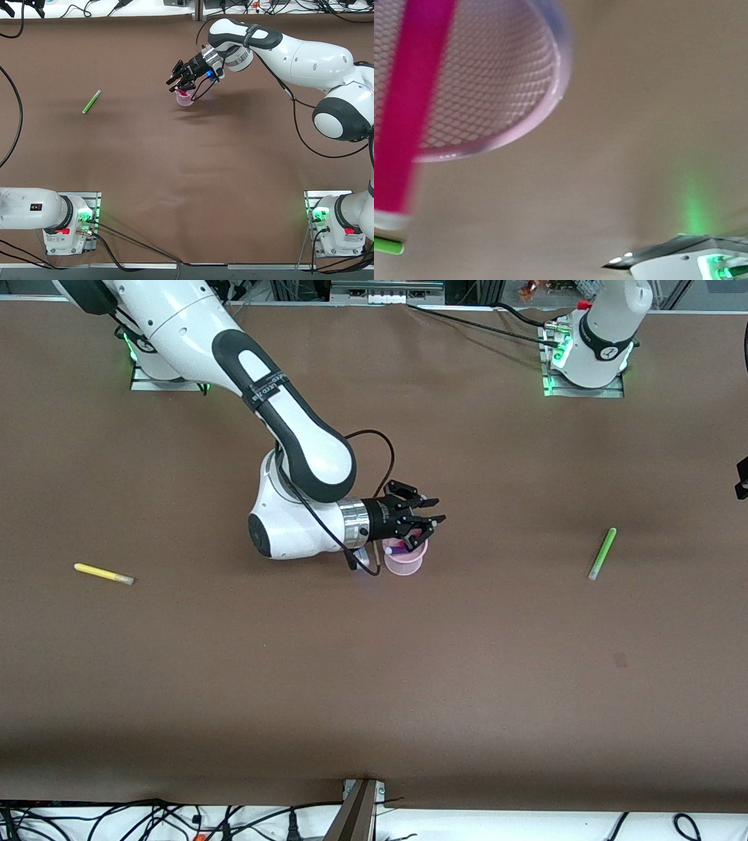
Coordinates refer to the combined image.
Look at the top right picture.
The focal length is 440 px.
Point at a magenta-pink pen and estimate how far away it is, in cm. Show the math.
Position in the image: (408, 88)
Endpoints: (387, 83), (432, 94)
Apparent span = sqrt((432 - 387)^2 + (94 - 83)^2) = 46 px
True span: about 1.4 cm
Distance = focal length * true span / apparent span = 440 * 1.4 / 46 = 13.4 cm
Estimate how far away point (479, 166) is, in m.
0.37
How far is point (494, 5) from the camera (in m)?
0.14
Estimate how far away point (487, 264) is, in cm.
70.2
